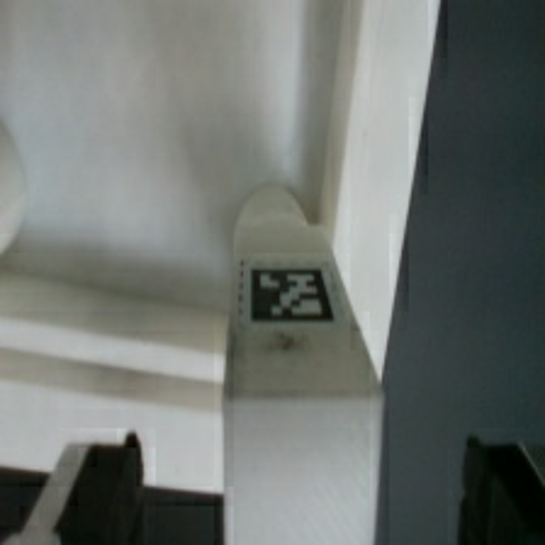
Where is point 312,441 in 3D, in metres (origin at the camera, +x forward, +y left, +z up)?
(0.072, -0.007, -0.018)

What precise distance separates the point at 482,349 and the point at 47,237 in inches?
7.72

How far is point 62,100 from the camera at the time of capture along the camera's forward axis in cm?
14.3

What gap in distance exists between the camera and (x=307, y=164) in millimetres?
157

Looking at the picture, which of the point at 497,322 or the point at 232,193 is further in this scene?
the point at 497,322

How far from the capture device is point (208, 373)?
0.459ft

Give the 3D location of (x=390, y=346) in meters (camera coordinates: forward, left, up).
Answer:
(0.183, -0.054, -0.021)

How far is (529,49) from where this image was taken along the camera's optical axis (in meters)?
0.168

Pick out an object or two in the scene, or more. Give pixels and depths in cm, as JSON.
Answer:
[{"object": "leg", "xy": [298, 298], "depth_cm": 9.6}, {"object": "slab", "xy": [147, 171], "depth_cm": 15.0}]

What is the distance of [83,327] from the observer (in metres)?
0.134

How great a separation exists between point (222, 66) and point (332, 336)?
0.294 ft

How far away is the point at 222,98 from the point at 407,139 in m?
0.070

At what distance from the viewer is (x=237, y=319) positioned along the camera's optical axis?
8.9 centimetres

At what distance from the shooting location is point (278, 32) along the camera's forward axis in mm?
150

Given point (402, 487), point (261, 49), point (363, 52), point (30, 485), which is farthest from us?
point (402, 487)

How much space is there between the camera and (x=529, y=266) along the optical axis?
186mm

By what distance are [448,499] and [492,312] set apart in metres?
0.060

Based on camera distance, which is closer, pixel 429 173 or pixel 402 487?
pixel 429 173
